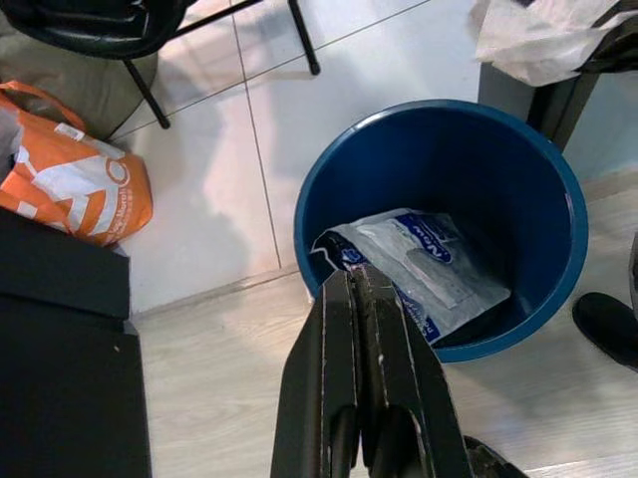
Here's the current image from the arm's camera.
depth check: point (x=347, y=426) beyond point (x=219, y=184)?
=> no
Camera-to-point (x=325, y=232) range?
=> around 49.4cm
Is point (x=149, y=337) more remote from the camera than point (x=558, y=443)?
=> yes
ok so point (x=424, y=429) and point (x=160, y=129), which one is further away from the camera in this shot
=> point (x=160, y=129)
